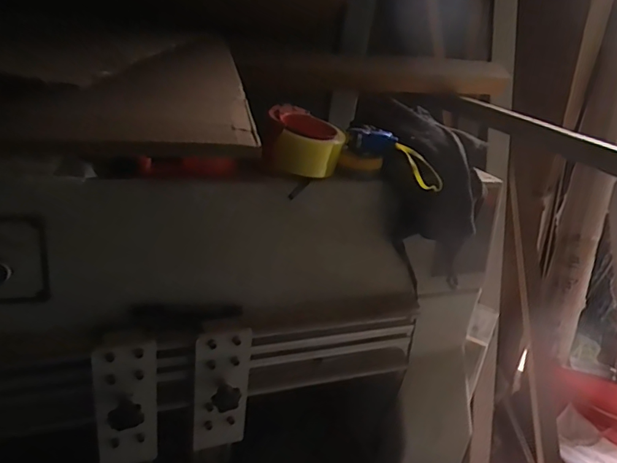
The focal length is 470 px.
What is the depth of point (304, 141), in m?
0.613
